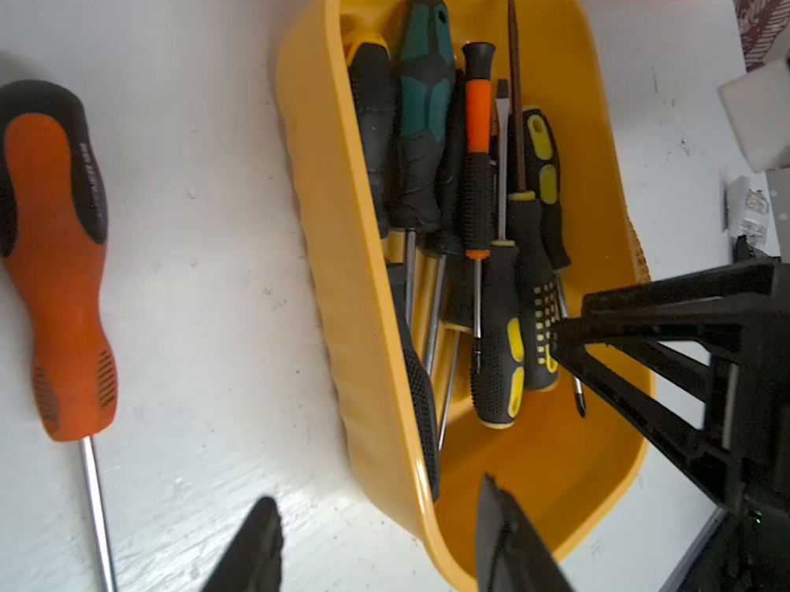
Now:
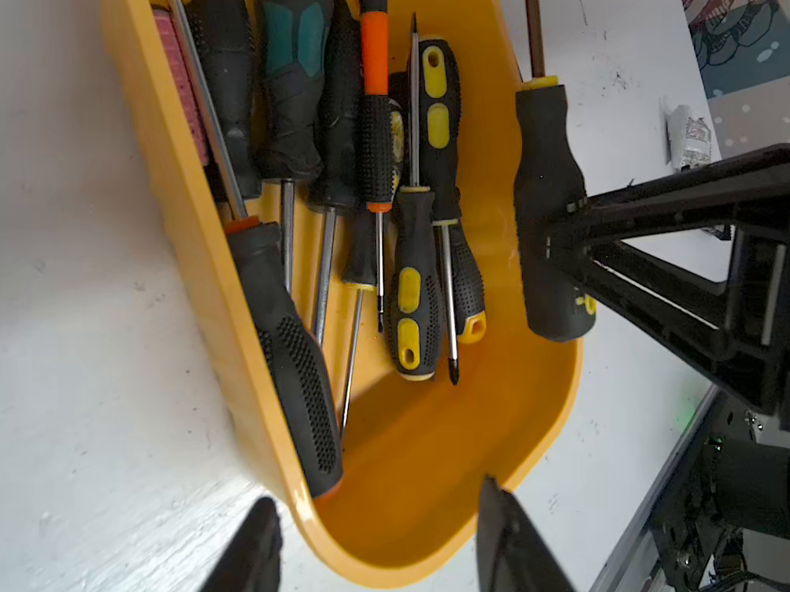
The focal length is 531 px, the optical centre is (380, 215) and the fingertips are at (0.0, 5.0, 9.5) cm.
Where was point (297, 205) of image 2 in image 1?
[415, 250]
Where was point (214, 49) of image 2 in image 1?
[366, 109]
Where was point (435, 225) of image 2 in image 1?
[523, 277]
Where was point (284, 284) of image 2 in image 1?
[404, 318]
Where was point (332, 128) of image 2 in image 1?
[447, 185]
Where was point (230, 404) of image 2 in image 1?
[344, 413]
